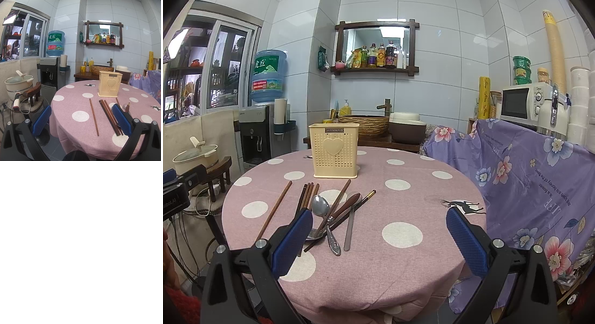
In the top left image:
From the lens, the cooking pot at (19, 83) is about 43.3 cm away.
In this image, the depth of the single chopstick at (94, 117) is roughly 28.2 cm.
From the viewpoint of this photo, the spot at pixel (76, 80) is 123.0 cm away.
